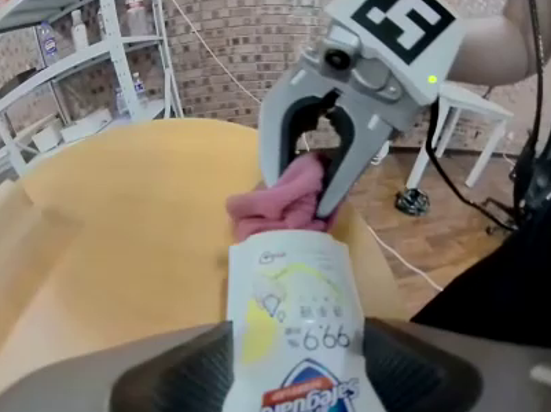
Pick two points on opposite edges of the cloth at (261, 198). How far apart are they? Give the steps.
Physical size ≈ 6.5 cm
Edge pixels: (225, 203), (322, 191)
Apparent size = √((322 - 225)² + (203 - 191)²) = 98 px
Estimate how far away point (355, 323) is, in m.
0.094
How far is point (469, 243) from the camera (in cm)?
105.8
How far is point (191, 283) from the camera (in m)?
0.179
